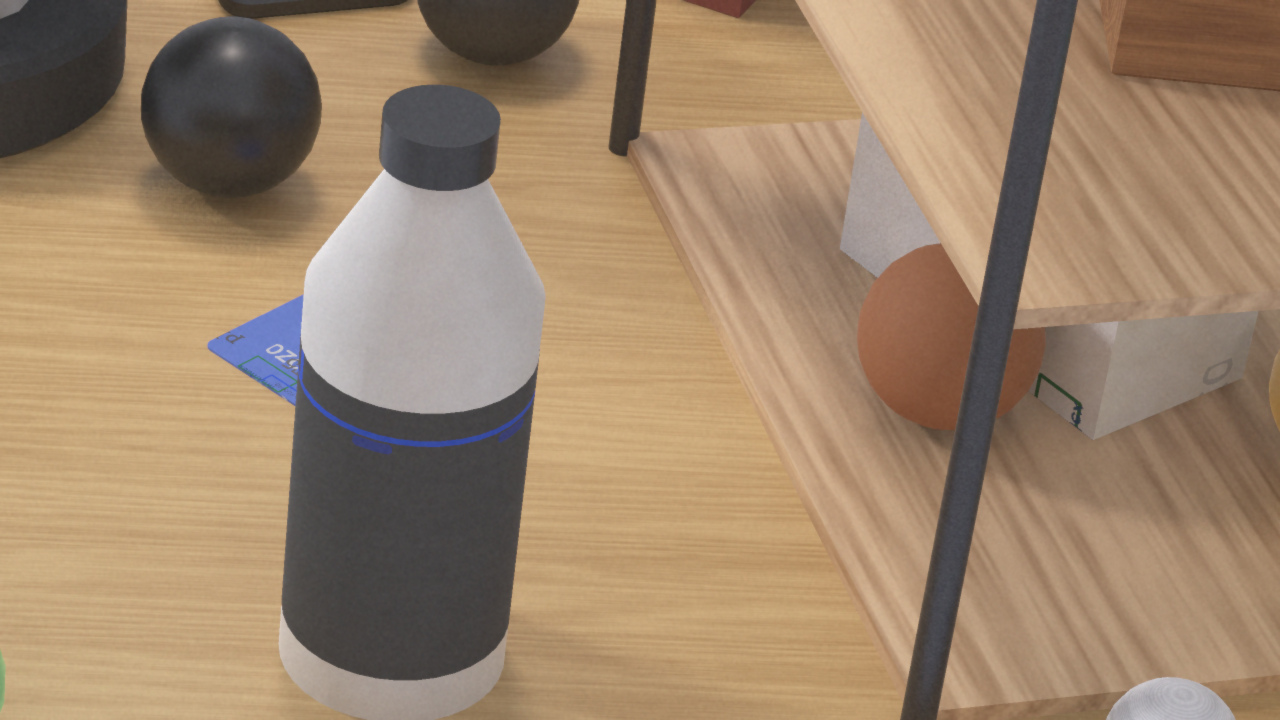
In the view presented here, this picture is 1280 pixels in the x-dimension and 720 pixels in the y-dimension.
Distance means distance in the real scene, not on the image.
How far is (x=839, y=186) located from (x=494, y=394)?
12.43 inches

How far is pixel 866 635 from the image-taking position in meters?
1.13

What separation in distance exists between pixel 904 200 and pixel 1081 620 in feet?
0.56

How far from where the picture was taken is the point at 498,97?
134.9 cm

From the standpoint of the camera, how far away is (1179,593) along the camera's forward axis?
115.3 centimetres

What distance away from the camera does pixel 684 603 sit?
1134mm

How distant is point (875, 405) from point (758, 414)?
36 mm

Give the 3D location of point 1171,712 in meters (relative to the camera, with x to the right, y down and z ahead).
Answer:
(0.142, 0.094, 1.059)

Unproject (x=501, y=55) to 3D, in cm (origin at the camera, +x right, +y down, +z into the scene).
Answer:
(-4.7, -10.3, 134.4)

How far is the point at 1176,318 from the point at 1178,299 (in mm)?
172

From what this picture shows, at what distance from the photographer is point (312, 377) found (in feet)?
3.38

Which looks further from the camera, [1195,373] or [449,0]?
[449,0]

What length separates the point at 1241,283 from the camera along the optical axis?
1042mm

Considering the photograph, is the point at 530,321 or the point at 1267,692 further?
the point at 1267,692

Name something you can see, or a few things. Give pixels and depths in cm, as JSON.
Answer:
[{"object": "ball", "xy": [231, 107], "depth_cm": 124.2}]

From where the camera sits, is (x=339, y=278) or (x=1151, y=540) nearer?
(x=339, y=278)

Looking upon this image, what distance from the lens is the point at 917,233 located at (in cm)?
124.8

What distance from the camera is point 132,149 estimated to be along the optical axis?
51.08 inches
